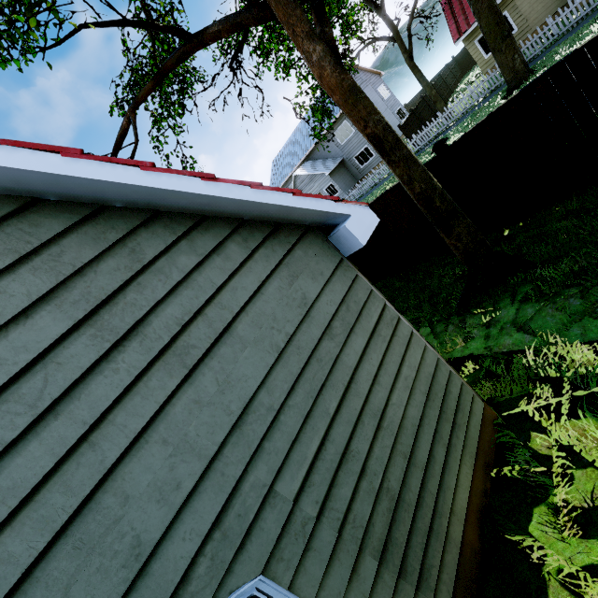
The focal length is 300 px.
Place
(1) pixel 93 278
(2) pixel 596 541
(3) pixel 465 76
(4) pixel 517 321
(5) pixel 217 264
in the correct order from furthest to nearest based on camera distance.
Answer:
(3) pixel 465 76, (4) pixel 517 321, (2) pixel 596 541, (5) pixel 217 264, (1) pixel 93 278

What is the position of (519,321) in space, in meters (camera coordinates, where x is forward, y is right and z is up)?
(4.84, 3.57, -0.37)

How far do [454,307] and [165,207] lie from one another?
233 inches

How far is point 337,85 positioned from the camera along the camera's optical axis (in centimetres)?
499

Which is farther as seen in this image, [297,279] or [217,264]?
[297,279]

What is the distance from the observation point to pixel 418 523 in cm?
285

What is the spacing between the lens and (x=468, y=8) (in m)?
19.4

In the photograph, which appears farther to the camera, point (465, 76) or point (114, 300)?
point (465, 76)

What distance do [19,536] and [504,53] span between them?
2082 cm

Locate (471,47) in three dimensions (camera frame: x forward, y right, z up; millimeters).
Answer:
(20375, 11747, 17160)

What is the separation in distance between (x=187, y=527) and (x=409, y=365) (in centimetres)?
256

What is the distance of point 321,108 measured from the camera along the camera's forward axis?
843cm

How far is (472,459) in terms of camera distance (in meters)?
3.50

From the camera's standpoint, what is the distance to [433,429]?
329 centimetres

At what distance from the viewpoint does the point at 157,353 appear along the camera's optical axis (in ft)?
6.93

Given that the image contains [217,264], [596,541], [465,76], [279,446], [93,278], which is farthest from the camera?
[465,76]

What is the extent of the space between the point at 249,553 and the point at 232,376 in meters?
1.19

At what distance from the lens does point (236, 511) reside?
6.81 feet

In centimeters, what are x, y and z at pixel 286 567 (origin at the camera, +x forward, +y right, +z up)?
(214, -9, -192)

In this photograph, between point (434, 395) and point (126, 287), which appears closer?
point (126, 287)

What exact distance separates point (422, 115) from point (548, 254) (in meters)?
23.5

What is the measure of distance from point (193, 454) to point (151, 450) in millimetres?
268

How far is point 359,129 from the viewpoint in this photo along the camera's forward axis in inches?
210
